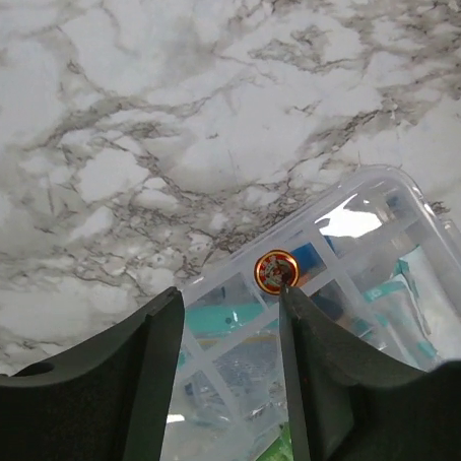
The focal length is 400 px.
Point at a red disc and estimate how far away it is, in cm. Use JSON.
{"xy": [276, 269], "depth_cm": 22.4}
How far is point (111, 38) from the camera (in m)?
0.333
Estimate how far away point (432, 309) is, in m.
0.224
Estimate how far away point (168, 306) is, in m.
0.121
